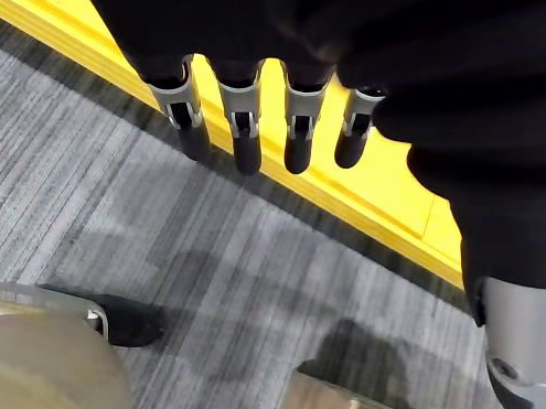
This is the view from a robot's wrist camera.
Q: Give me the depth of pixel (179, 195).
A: 0.584 meters.
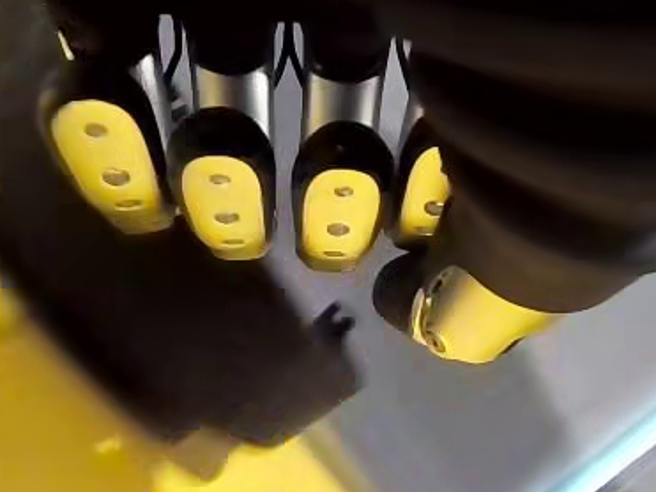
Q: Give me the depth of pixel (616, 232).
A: 0.067 meters.
